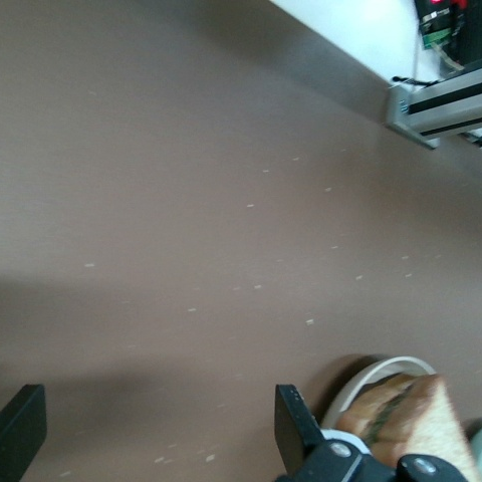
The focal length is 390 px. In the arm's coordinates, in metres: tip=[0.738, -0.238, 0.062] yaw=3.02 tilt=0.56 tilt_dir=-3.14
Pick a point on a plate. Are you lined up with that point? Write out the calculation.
Plate: pixel (411, 366)
Spot straight below the gripper: (102, 351)
Gap right in the image ≈ 0.284 m
Gap up in the image ≈ -0.057 m
Image right, in the arm's axes = (cos(yaw), sin(yaw)) = (cos(3.02), sin(3.02)) = (-0.993, 0.121)
Image up, in the arm's axes = (-sin(yaw), cos(yaw)) = (-0.121, -0.993)
Move = gap right * image right + gap up * image up = 0.284 * (-0.993, 0.121) + (-0.057) * (-0.121, -0.993) = (-0.275, 0.091) m
Goal = tip + move = (0.738, -0.238) + (-0.275, 0.091) = (0.463, -0.147) m
Length of the move = sqrt((-0.275)^2 + 0.091^2) = 0.290 m
Lined up (within 0.02 m)? 0.290 >= 0.02, so no
